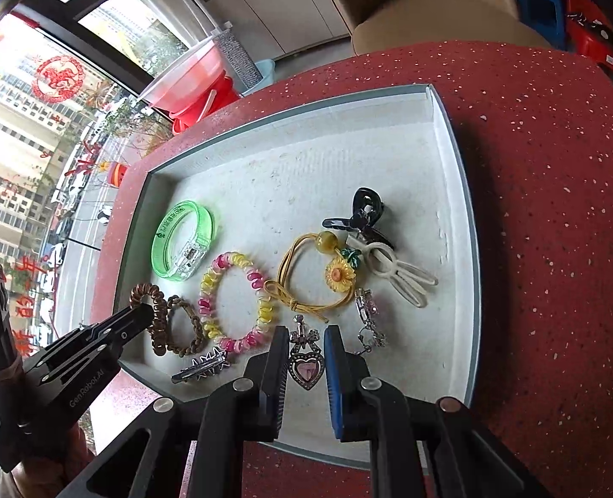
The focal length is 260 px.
### The crystal earring @ (369, 319) — depth, in inches? No need to be exact.
5 in

### From the camera's point of view, is the heart pendant @ (307, 368) or the spot at (218, 352) farther away?
The spot at (218, 352)

### Does the camera see the white rabbit-shaped clip @ (401, 272) at a greater distance than the spiked silver hair clip @ (203, 368)? Return a boolean.
False

